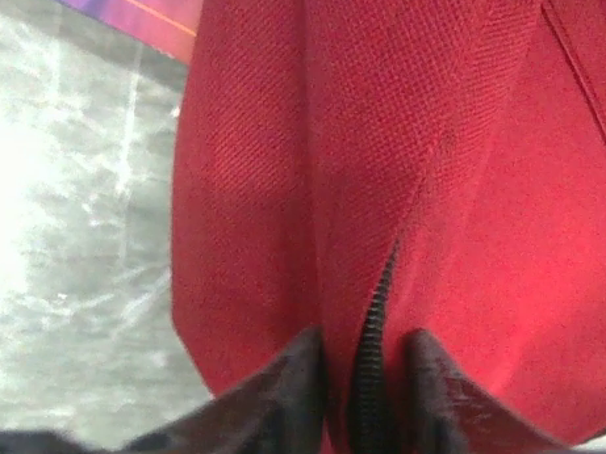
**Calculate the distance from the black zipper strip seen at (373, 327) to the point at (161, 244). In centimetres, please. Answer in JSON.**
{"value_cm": 12.4}

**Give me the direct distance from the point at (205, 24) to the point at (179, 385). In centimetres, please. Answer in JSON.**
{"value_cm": 15.5}

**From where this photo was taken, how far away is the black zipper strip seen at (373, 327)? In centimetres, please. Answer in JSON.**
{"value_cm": 11.9}

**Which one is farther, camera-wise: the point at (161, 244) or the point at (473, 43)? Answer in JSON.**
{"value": "point at (161, 244)"}

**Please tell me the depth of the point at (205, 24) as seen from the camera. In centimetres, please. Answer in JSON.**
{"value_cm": 14.9}

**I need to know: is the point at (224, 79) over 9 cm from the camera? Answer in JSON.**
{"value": true}

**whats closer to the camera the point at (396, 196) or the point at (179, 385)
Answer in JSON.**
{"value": "point at (396, 196)"}

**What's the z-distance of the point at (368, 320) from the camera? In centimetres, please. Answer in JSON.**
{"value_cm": 11.8}

